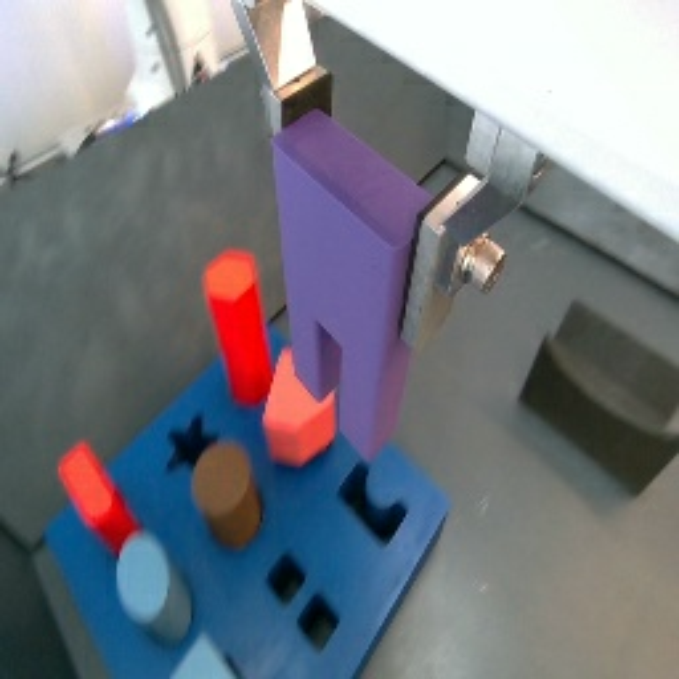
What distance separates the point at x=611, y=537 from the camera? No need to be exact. 14 inches
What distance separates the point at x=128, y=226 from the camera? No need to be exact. 16 inches
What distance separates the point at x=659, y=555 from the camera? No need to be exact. 14 inches
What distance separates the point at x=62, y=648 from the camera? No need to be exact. 13 inches
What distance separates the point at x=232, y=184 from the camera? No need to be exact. 18 inches
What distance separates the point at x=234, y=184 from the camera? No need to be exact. 18 inches
